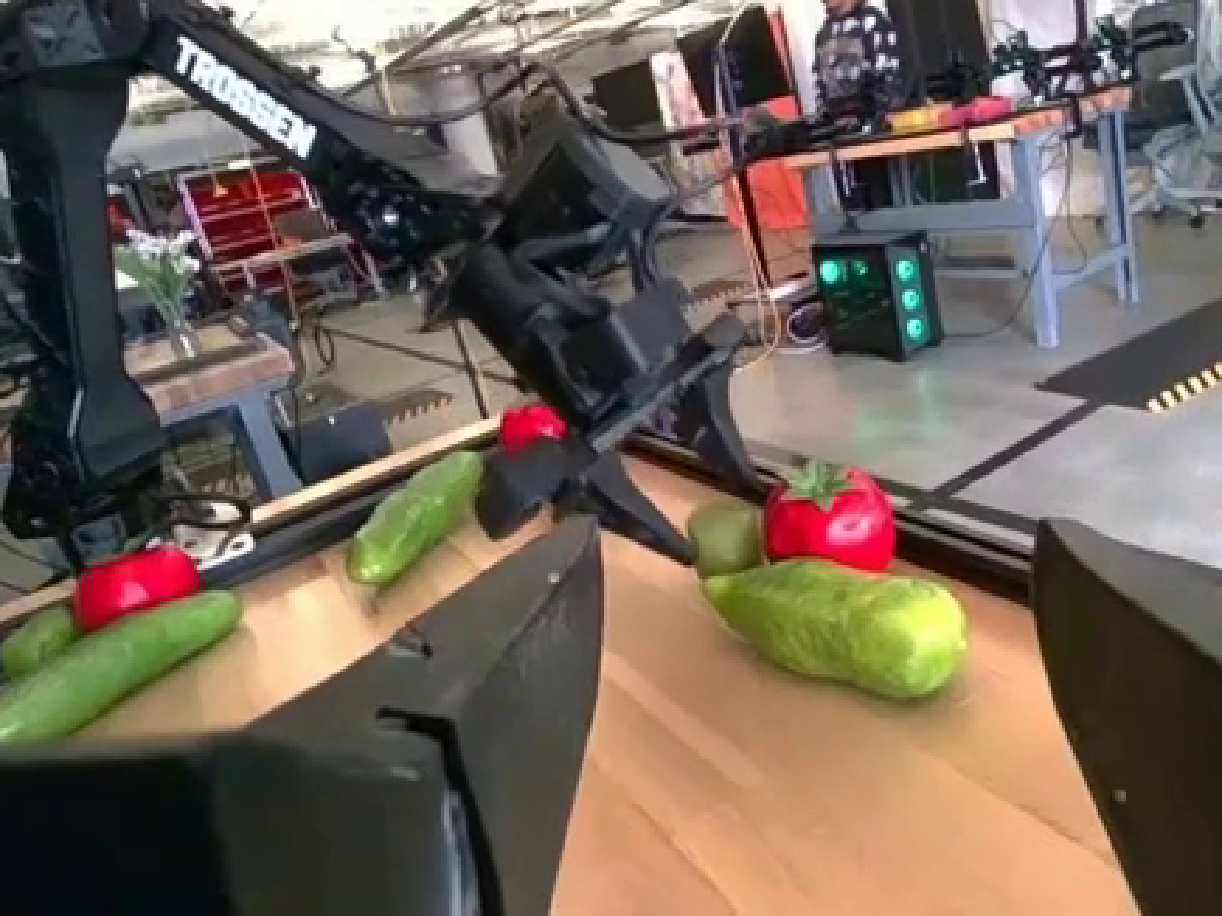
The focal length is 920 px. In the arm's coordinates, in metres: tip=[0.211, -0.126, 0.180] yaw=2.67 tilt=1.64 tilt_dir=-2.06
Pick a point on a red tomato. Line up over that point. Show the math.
Red tomato: pixel (830, 512)
Spot straight below the gripper: below the picture
Gap right in the picture ~ 0.005 m
Gap up in the picture ~ 0.311 m
Picture right, in the arm's axes = (cos(yaw), sin(yaw)) = (cos(2.67), sin(2.67)) = (-0.891, 0.454)
Picture up, in the arm's axes = (-sin(yaw), cos(yaw)) = (-0.454, -0.891)
Move = gap right * picture right + gap up * picture up = 0.005 * (-0.891, 0.454) + 0.311 * (-0.454, -0.891) = (-0.146, -0.275) m
Target = tip + move = (0.211, -0.126) + (-0.146, -0.275) = (0.065, -0.401) m
Length of the move = sqrt((-0.146)**2 + (-0.275)**2) = 0.311 m
Lined up before moving (within 0.02 m)? 0.311 >= 0.02, so no
